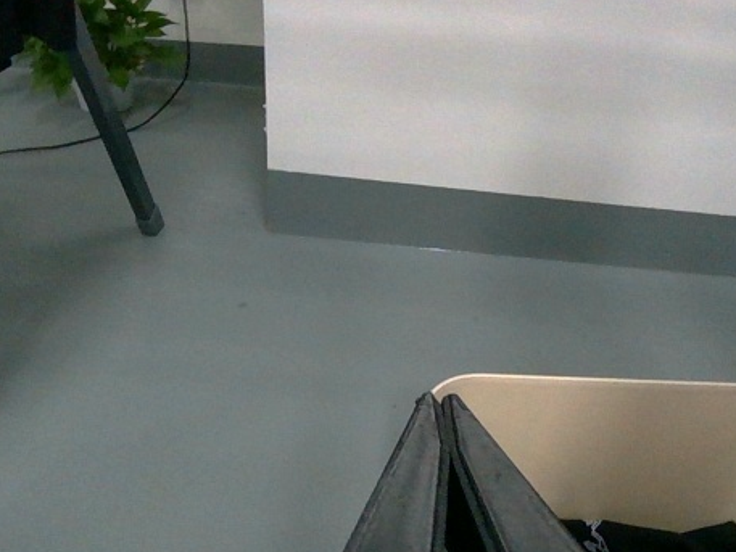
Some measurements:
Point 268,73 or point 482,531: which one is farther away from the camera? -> Point 268,73.
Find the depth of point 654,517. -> 616 millimeters.
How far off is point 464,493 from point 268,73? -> 990 millimeters.
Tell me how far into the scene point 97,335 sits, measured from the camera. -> 899 millimeters.
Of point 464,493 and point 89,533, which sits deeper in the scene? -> Point 89,533.
